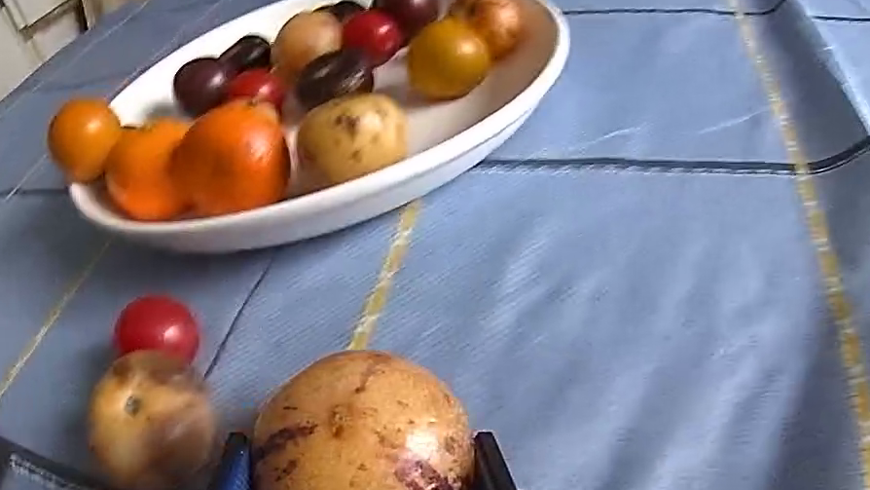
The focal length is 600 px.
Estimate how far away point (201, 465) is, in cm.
16.8
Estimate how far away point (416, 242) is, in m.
0.223
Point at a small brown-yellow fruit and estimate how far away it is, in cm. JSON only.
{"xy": [362, 448], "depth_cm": 10.2}
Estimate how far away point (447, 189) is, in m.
0.238
